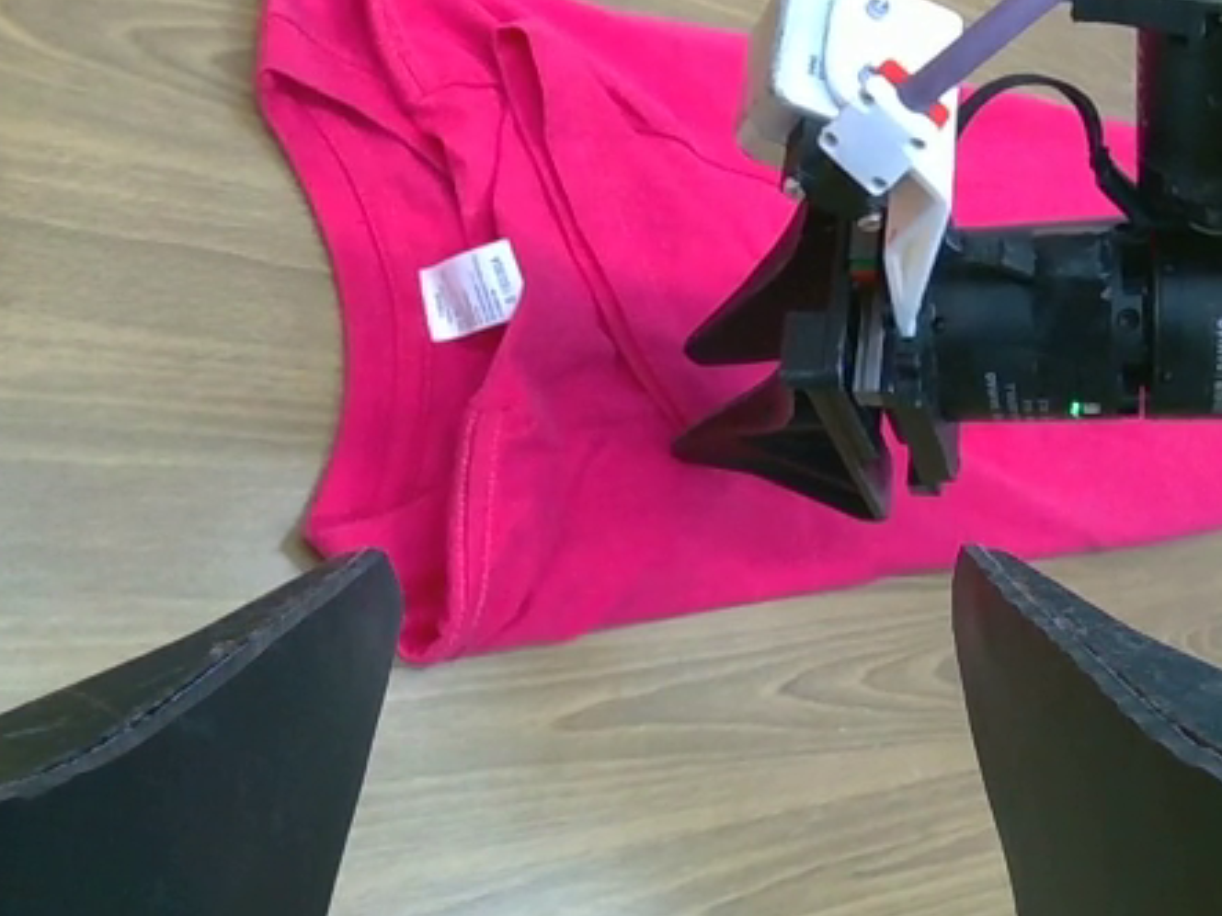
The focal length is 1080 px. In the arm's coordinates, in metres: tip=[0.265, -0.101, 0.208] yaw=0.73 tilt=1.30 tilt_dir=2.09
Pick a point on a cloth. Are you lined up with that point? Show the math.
Cloth: pixel (453, 111)
Spot straight below the gripper: (266, 706)
Error right in the image ≈ 0.031 m
Error up in the image ≈ 0.199 m
Image right, in the arm's axes = (cos(yaw), sin(yaw)) = (cos(0.73), sin(0.73)) = (0.745, 0.667)
Image up, in the arm's axes = (-sin(yaw), cos(yaw)) = (-0.667, 0.745)
Move = error right × image right + error up × image up = 0.031 × (0.745, 0.667) + 0.199 × (-0.667, 0.745) = (-0.110, 0.169) m
New position = tip + move = (0.265, -0.101) + (-0.110, 0.169) = (0.155, 0.068) m
Length of the move = √((-0.110)² + 0.169²) = 0.202 m
Lined up (within 0.02 m)? 0.202 ≥ 0.02, so no
